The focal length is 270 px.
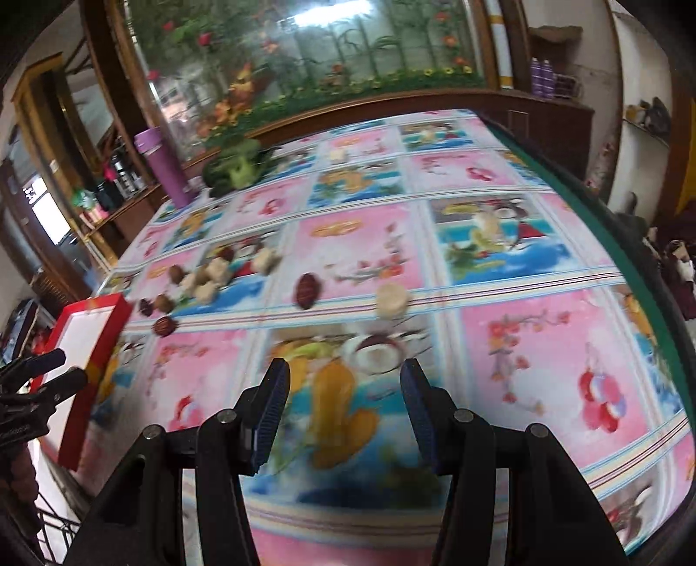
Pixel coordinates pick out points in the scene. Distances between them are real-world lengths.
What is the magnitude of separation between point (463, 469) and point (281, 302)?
19.5cm

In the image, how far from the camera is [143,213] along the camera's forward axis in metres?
1.231

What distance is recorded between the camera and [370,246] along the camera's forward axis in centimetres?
24.4

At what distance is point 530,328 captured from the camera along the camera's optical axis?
0.148 meters

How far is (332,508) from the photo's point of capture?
0.108 metres

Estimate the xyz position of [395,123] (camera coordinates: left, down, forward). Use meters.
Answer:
(-0.105, -0.351, 0.466)

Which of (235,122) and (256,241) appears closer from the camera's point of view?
(256,241)

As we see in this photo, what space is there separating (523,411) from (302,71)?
1461mm

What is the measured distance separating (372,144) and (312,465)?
48.9 cm

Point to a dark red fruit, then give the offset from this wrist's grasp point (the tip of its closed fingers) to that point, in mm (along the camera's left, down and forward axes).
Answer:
(308,290), offset (30, -40, 82)

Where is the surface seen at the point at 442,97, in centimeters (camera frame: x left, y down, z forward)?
(-46.0, -92.4, 94.9)

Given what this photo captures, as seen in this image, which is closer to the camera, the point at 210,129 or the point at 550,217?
the point at 550,217

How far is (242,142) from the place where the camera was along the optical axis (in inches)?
16.62

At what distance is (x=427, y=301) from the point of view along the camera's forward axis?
188 millimetres

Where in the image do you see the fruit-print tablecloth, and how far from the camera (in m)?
(522, 348), 0.142 m

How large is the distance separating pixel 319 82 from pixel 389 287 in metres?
1.326

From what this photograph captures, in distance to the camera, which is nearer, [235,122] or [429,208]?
[429,208]

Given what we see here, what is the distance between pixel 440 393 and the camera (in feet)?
0.287

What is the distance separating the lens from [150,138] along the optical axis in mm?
394
